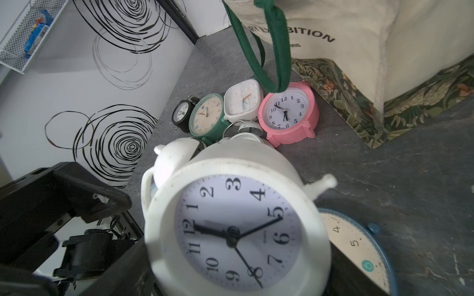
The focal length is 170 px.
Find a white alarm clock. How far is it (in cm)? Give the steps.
Position in the image: (224, 250)
Endpoints: (144, 215), (320, 215)
Size in the image = 320 − 144 = 176 px
Physical size ≈ 7.7 cm
Depth = focal length × physical size ÷ size in the image = 170 × 7.7 ÷ 176 = 7.4 cm
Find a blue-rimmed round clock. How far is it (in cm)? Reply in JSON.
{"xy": [349, 236], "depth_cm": 19.8}
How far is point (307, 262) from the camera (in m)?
0.067
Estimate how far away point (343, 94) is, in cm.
26.2
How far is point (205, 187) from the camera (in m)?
0.071
